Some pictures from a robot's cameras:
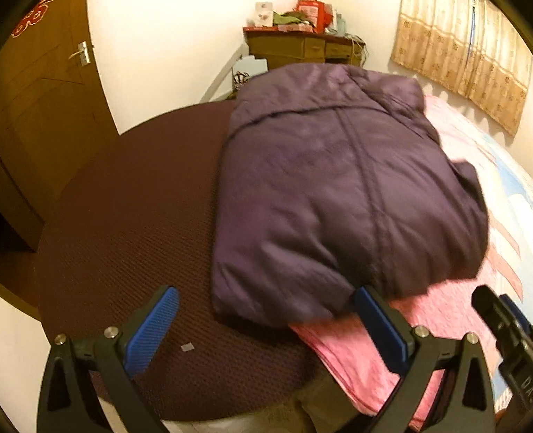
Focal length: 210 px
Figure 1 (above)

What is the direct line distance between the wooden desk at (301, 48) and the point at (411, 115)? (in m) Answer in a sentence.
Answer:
The distance is about 1.393 m.
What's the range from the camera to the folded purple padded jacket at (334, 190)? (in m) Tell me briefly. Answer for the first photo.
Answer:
About 0.121 m.
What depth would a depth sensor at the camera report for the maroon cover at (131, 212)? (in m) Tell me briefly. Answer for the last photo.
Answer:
Depth: 0.247 m.
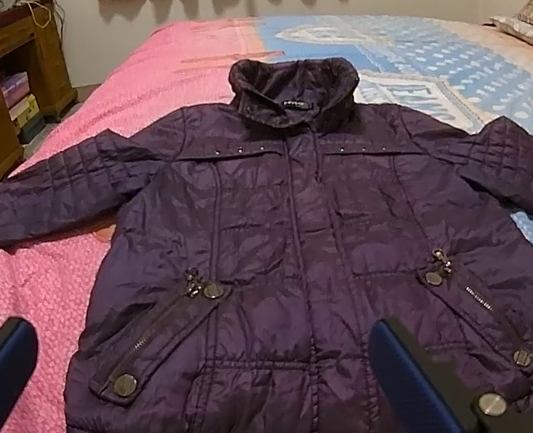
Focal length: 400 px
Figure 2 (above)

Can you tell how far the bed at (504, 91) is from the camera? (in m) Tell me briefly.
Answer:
Maybe 0.750 m.
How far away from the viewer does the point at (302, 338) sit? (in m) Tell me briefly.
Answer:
About 0.280 m from the camera.
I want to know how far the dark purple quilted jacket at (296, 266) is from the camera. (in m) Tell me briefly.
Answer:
Around 0.342 m.
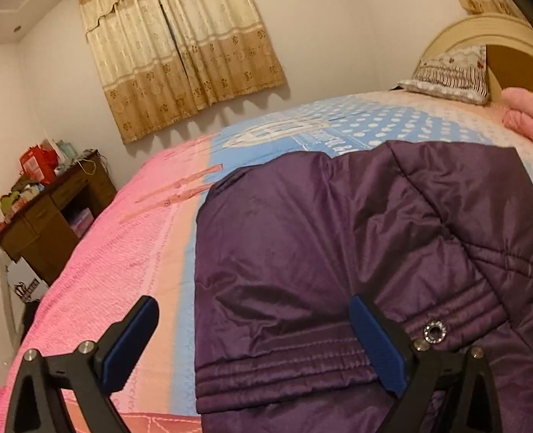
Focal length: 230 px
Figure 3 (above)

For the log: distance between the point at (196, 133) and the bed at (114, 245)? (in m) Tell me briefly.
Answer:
Estimated: 1.637 m.
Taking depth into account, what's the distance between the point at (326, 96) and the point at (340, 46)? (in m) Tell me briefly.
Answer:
Looks like 0.508 m.
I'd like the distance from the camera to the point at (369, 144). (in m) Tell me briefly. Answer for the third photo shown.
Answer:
Around 0.455 m.
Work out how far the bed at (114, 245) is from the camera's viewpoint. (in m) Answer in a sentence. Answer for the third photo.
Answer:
It's 0.385 m away.
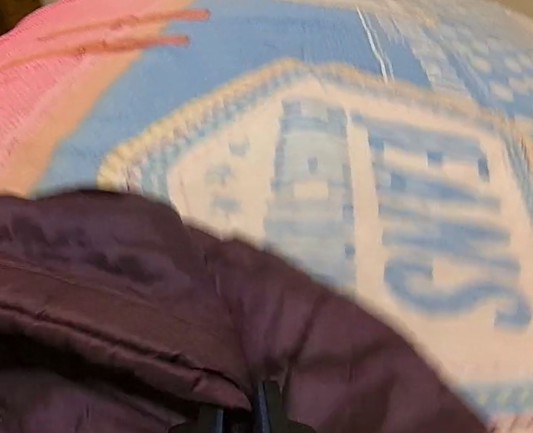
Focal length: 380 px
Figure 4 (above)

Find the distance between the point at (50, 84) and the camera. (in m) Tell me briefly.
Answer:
0.337 m, roughly.
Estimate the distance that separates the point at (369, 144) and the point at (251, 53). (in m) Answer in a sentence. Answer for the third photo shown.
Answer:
It's about 1.548 m.
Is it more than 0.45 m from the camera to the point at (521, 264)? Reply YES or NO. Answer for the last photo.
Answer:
NO
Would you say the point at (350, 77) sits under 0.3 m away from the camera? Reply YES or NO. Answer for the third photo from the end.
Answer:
NO
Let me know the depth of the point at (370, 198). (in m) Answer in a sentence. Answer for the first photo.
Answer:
The depth is 0.111 m.
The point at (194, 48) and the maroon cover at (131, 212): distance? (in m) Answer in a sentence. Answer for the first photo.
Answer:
That's roughly 1.468 m.
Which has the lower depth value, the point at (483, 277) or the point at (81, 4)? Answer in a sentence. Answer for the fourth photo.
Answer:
It's the point at (483, 277).
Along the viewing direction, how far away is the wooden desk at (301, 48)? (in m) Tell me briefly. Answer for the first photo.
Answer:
1.101 m or so.
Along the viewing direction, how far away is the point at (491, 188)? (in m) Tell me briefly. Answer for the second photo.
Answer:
Close to 0.421 m.
